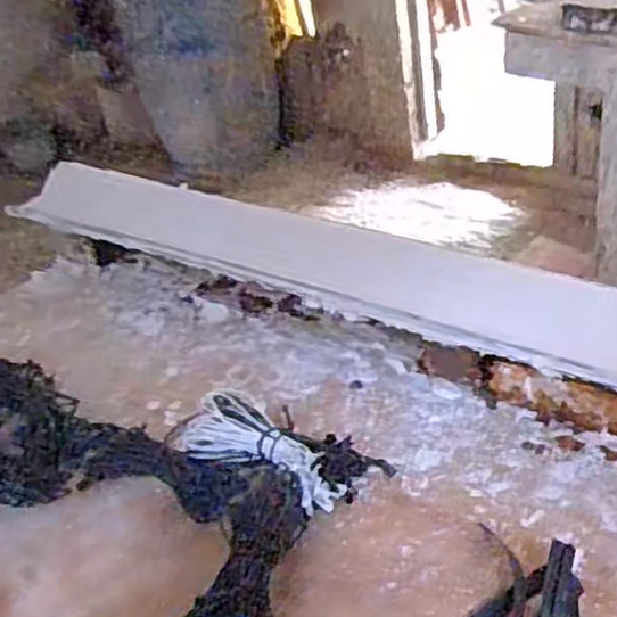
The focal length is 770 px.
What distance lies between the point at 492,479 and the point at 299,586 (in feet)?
0.547

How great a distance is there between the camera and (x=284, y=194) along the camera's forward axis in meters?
2.764

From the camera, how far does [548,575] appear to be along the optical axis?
441 millimetres

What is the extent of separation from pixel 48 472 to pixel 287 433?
18.9 centimetres

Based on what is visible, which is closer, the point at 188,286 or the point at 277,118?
the point at 188,286

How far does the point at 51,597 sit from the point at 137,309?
35.3 centimetres

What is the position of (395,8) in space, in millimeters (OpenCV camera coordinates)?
(287, -903, 2593)

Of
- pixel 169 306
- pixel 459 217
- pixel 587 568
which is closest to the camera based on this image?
pixel 587 568

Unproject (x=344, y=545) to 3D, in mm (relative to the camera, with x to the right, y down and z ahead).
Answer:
(24, 162, 511)

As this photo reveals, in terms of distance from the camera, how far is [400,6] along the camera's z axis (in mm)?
2591

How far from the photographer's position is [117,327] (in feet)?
2.631

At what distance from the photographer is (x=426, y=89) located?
2.665m

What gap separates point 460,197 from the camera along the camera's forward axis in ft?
8.305

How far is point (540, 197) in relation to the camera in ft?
7.921

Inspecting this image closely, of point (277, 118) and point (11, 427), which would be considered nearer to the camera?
point (11, 427)

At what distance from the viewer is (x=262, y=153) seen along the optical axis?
2.833 m

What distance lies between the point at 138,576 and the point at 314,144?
93.63 inches

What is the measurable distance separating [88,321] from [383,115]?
2.015 meters

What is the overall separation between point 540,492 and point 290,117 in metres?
2.431

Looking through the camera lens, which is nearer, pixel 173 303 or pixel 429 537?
pixel 429 537

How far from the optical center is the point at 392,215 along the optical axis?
8.310 ft

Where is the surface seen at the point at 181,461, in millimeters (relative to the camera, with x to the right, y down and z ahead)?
(-94, 117, 588)

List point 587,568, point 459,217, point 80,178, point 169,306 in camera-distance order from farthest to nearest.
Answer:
point 459,217 → point 80,178 → point 169,306 → point 587,568
